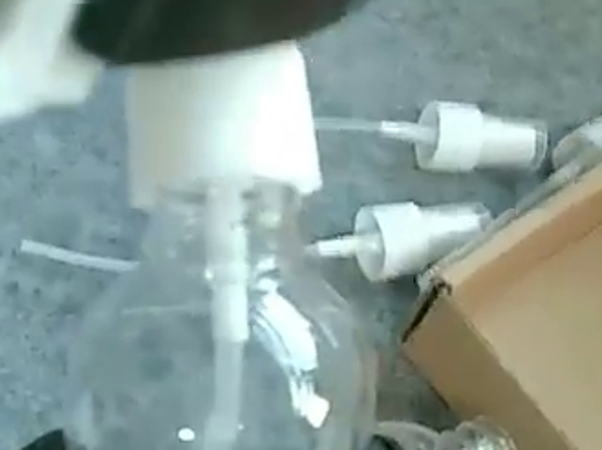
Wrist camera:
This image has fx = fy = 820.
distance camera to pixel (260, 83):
10.7 centimeters
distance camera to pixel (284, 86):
10.9 centimeters
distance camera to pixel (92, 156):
28.1 centimeters
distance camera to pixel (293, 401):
11.6 centimeters
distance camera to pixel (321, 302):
11.9 centimeters
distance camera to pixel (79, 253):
25.9 centimeters
